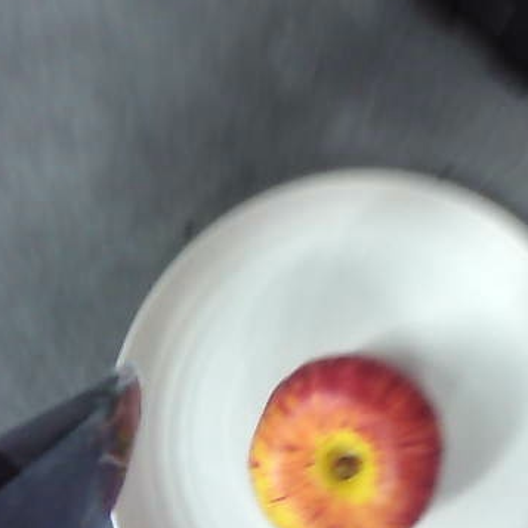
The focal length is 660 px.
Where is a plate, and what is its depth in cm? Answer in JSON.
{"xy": [403, 268], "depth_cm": 29.1}
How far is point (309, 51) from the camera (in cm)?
33.1
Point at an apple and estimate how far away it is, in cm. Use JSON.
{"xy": [346, 438], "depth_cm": 21.4}
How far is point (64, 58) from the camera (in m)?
0.34
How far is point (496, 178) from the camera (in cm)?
30.7
